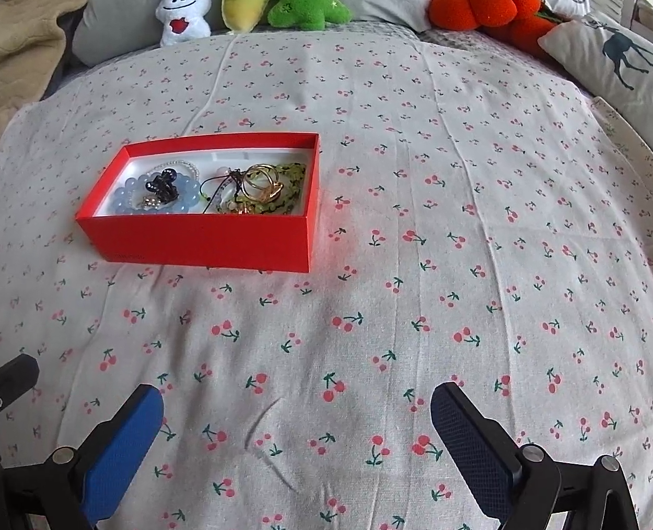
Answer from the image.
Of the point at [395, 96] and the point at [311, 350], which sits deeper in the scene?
point at [395, 96]
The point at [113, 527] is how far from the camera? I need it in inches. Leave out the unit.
4.3
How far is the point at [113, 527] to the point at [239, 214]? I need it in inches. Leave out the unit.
8.2
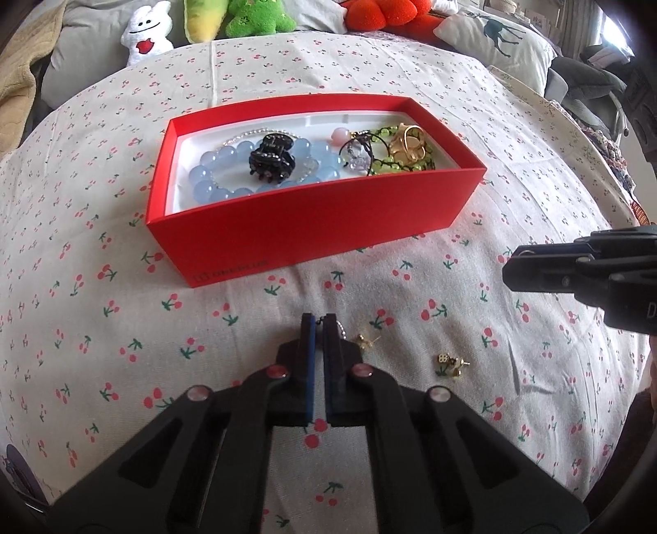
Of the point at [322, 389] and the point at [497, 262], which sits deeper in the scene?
point at [497, 262]
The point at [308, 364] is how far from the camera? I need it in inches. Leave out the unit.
3.2
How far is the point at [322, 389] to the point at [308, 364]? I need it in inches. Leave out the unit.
1.4
